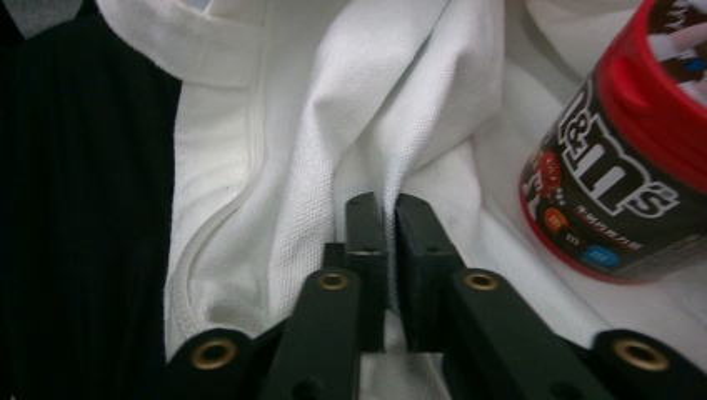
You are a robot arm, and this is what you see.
how far between point column 396, row 82 and the white cloth located at column 392, row 125
Give it in centimetres. Number only. -> 1.4
how far between point column 230, row 85 and point column 626, row 139
Give it in centimetres. Number only. -> 14.8
how far between point column 414, row 362 and point column 491, row 300
Give it in centimetres. Number only. -> 3.7
how far between point column 409, row 317 and point column 616, row 249
Give it in centimetres. Number only. -> 7.5
What's the camera's distance to the white cloth located at column 392, row 125 in centimetres? Number only. -> 10.3
Pick the farther one: point column 230, row 85 or point column 396, row 82. -> point column 230, row 85
Order point column 616, row 249 and point column 414, row 362 by distance to the camera: which is closest? -> point column 414, row 362
Give me the depth of point column 409, row 317. Give it in centimetres. Number only. -> 8.4
